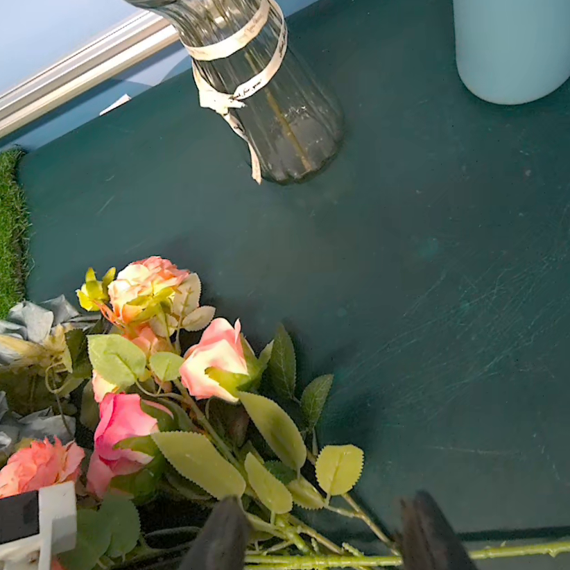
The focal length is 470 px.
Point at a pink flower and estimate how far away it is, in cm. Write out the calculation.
Location: (220, 350)
Opposite edges: (184, 355), (247, 362)
Size in the image = sqrt((247 - 184)^2 + (362 - 355)^2) = 63 px
Real size ≈ 5.0 cm
Distance from the camera = focal length * real size / size in the image = 470 * 5.0 / 63 = 37.3 cm
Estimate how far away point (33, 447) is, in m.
0.328
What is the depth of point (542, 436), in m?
0.311
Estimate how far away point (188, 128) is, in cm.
54.3
